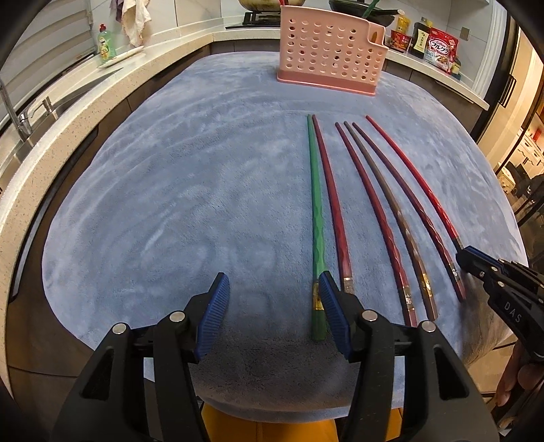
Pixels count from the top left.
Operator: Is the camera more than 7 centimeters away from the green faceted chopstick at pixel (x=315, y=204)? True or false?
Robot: True
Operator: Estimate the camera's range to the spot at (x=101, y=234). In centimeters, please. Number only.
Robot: 14.3
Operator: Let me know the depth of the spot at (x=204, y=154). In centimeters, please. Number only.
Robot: 19.3
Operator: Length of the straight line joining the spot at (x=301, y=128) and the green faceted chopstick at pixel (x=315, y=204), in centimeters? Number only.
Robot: 10.8
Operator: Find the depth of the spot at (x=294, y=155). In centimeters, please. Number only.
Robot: 19.5
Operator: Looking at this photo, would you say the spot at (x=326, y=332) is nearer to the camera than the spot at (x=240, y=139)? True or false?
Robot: True
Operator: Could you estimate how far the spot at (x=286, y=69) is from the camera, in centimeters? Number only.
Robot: 28.5
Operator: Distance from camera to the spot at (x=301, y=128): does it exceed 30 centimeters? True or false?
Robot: False
